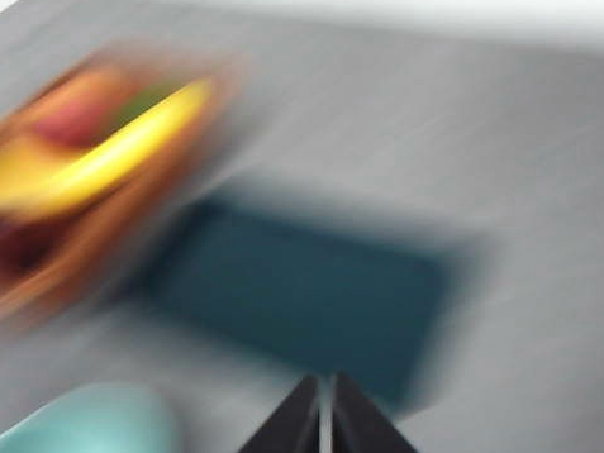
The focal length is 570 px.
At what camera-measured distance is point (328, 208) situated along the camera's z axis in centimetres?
52.1

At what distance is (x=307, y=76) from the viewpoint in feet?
2.213

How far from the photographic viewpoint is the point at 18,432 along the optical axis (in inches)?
14.30

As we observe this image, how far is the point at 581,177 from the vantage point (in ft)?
1.671

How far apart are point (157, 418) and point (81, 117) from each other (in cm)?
29.8

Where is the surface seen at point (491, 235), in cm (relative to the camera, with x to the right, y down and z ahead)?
(16.0, 0.8, 47.6)

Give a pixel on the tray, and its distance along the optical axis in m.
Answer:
(302, 296), 0.454 m

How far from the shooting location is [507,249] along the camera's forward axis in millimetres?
464

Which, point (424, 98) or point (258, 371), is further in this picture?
point (424, 98)

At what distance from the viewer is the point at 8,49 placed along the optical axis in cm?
80.0

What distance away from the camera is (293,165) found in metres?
0.572

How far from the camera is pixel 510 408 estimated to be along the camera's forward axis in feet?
1.219

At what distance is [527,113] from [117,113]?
407 millimetres

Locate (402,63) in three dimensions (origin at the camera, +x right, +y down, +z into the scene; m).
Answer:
(0.115, -0.187, 0.665)

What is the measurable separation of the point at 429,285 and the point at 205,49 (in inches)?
17.91

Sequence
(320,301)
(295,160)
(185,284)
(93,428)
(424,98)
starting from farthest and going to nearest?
1. (424,98)
2. (295,160)
3. (185,284)
4. (320,301)
5. (93,428)

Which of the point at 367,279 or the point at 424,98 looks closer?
the point at 367,279

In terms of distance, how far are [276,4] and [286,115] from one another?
240 mm
